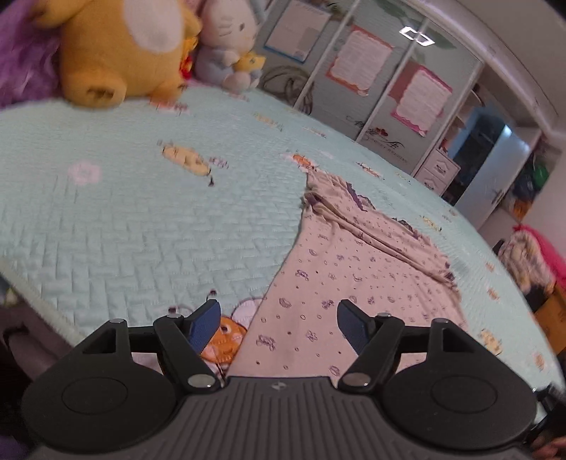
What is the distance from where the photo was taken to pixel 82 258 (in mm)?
197

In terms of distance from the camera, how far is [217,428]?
4.5 cm

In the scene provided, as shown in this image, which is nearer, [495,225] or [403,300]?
[403,300]

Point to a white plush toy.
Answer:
[227, 39]

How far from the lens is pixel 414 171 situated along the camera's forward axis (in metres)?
2.38

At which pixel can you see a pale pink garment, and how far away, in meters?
(340,268), 0.382 meters

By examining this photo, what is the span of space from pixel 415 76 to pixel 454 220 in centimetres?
159.3

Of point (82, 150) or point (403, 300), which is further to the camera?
point (403, 300)

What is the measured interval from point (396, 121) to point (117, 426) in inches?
106.48

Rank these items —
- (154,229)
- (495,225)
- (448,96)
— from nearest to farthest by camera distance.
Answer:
(154,229) → (448,96) → (495,225)

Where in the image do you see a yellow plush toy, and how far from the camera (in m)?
(116, 46), 0.354 m

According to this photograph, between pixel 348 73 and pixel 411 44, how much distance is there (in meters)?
0.73

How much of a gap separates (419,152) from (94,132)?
2670 millimetres

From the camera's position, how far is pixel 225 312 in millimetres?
236

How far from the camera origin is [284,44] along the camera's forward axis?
1.98 metres

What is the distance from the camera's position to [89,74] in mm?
351

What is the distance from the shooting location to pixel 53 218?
20.5 centimetres

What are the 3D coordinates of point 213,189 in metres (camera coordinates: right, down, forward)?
(-0.102, -0.077, 0.395)

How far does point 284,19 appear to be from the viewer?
1.83m

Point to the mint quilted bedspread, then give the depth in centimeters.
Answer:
[142, 219], 27.6 centimeters

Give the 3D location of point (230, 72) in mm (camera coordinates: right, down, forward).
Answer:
(-241, -824, 1098)
